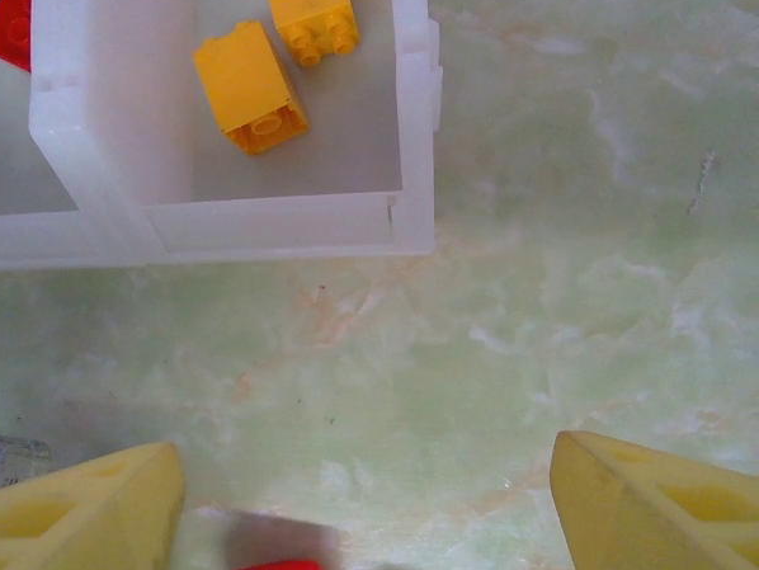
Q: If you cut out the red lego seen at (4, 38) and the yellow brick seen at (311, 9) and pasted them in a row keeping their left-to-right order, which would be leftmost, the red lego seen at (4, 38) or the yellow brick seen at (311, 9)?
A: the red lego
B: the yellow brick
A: A: the red lego
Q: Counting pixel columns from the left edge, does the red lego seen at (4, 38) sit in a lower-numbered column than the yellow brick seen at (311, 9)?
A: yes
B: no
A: A: yes
